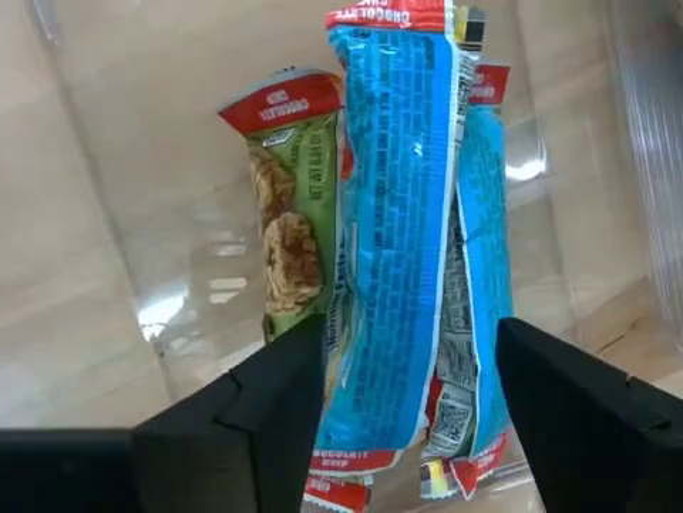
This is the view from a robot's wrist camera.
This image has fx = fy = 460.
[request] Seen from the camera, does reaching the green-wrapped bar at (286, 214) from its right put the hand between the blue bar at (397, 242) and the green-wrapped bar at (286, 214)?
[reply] yes
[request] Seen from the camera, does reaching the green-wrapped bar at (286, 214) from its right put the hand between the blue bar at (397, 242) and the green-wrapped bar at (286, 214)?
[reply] yes
